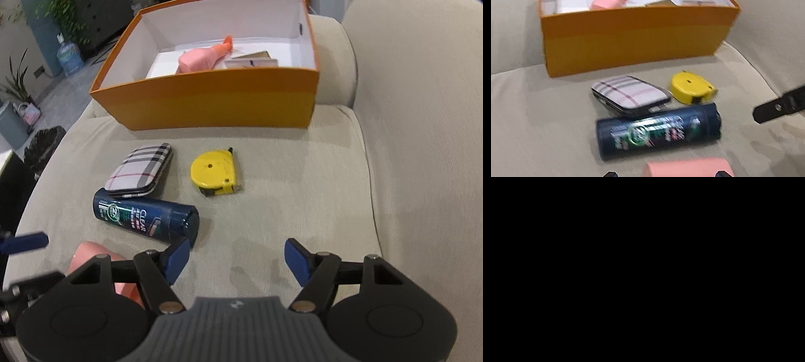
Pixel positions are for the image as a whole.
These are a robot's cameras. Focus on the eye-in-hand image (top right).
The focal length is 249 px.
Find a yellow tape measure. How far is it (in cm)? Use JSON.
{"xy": [690, 87], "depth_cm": 30.9}
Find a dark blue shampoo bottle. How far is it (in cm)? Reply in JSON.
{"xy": [658, 130], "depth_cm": 23.5}
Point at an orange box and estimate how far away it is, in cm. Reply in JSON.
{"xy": [632, 42], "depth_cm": 32.4}
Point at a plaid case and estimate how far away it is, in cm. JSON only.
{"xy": [628, 99], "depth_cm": 23.8}
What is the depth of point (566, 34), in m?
0.264
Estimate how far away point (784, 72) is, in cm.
41.1
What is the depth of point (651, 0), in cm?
47.0
